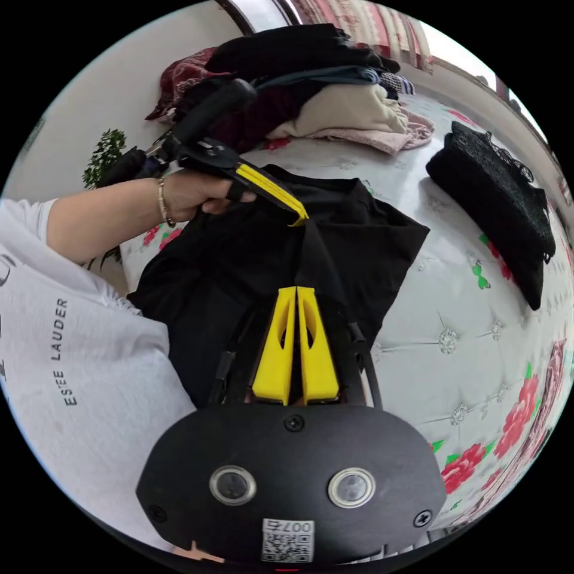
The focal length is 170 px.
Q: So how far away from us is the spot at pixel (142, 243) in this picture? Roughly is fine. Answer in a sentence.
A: Measured from the camera, the spot at pixel (142, 243) is 17 inches away.
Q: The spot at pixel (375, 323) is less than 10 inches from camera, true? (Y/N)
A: Y
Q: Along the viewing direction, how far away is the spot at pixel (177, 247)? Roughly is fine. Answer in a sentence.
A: The camera sees the spot at pixel (177, 247) at a depth of 12 inches.
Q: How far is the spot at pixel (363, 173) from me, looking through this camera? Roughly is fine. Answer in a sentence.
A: In camera coordinates, the spot at pixel (363, 173) has a depth of 11 inches.
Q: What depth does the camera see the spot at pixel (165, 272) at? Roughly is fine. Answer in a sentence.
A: Looking through the camera, the spot at pixel (165, 272) is about 12 inches away.
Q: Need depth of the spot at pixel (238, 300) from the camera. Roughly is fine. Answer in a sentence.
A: The estimated depth of the spot at pixel (238, 300) from the camera is 10 inches.
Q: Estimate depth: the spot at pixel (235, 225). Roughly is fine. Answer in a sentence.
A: From the look of it, the spot at pixel (235, 225) is 12 inches from the camera.
